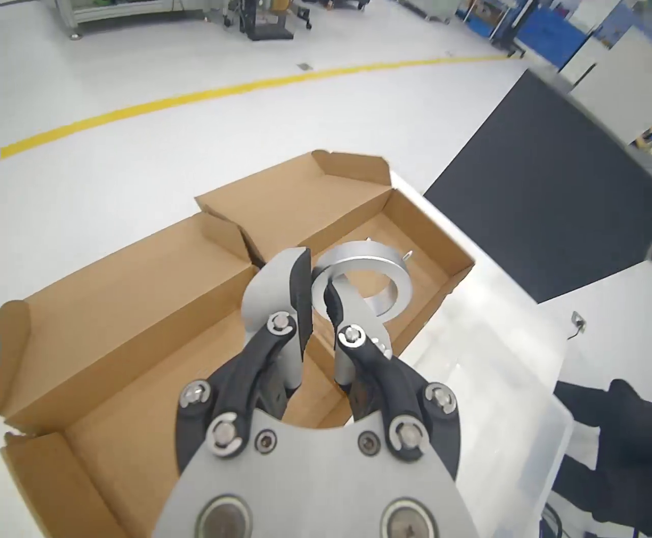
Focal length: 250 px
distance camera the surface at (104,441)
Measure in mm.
264

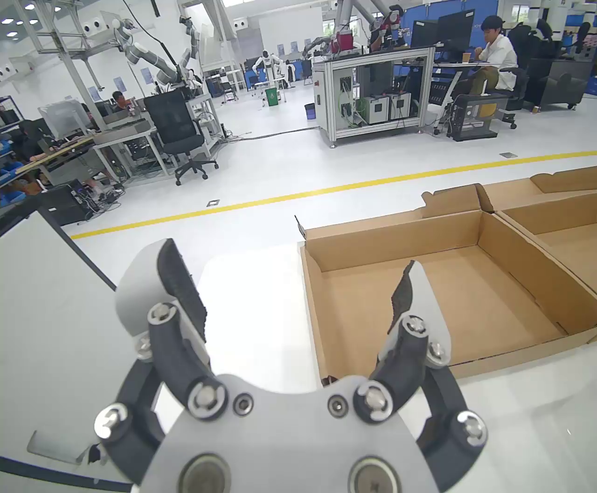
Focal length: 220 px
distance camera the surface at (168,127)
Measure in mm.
2716

